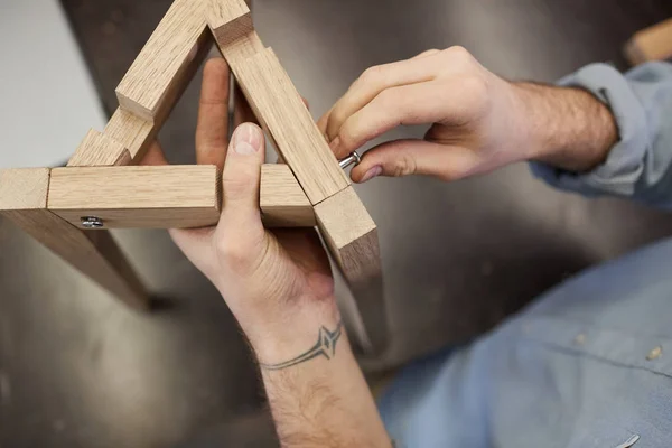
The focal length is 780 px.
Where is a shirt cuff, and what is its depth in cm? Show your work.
Location: (622, 151)
Opposite edges: (598, 194), (617, 71)
Apparent size = √((617 - 598)² + (194 - 71)²) = 124 px
True size ≈ 9.0 cm
Depth = focal length × true size / apparent size = 780 × 9.0 / 124 = 56.6 cm
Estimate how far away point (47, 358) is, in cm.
76.2
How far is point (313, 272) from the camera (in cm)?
52.3
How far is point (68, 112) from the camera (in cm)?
66.3
